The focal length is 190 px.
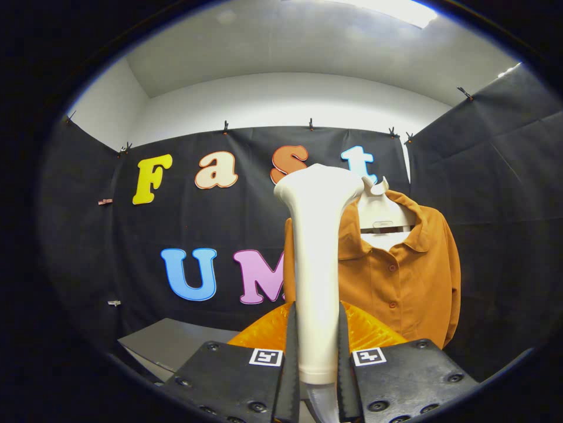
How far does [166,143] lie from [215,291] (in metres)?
1.063

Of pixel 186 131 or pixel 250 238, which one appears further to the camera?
pixel 186 131

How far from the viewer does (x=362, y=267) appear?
0.346 meters

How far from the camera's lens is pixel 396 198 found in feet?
1.300

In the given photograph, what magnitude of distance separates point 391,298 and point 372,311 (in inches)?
2.09

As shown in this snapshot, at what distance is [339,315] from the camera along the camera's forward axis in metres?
0.104

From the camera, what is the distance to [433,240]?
345 mm

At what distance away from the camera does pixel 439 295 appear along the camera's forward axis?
0.300 m

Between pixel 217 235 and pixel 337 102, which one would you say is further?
pixel 337 102

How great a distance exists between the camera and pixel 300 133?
1.074m

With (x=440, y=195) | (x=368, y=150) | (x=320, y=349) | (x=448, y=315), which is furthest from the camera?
(x=368, y=150)

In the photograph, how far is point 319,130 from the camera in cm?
108.7

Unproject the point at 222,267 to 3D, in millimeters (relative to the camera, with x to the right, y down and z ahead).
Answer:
(-302, 308, 886)

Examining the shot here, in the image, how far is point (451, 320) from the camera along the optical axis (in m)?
0.280

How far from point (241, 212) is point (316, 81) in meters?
1.369

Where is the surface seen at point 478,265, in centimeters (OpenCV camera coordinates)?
(80.4, 25.8, 44.3)

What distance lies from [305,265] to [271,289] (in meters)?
0.842

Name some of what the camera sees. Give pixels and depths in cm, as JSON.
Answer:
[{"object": "orange button-up shirt", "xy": [409, 276], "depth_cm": 33.1}, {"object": "white plastic garment steamer", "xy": [315, 258], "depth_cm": 12.5}]
